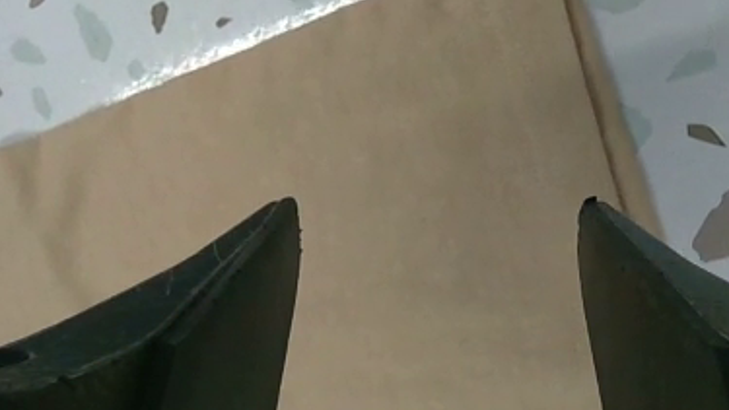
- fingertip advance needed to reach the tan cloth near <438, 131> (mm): 62
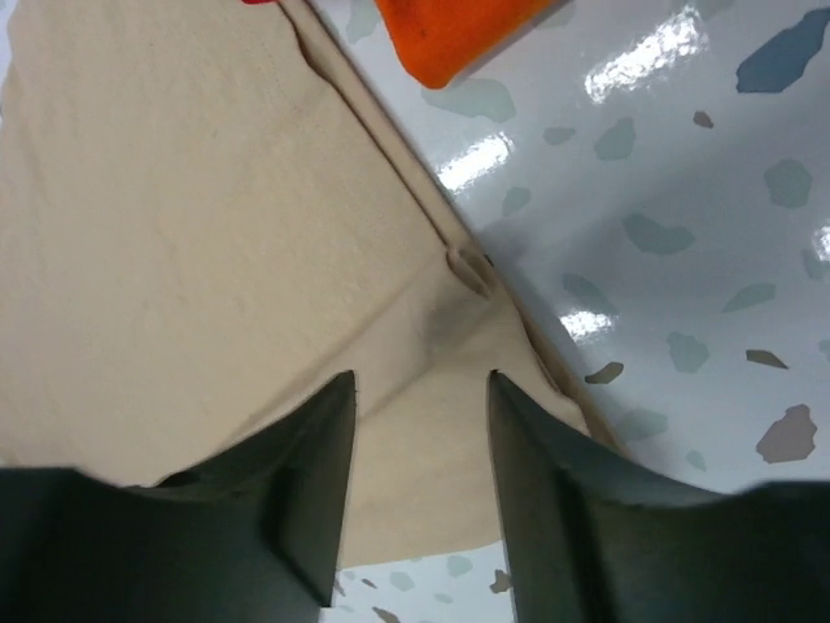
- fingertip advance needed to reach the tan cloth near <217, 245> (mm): 92
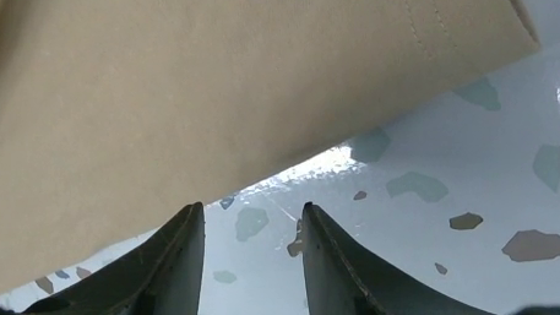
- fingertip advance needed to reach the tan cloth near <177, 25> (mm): 66
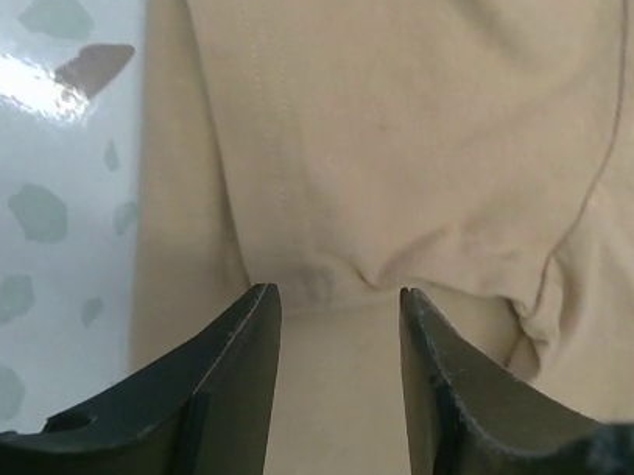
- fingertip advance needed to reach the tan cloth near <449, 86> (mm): 90
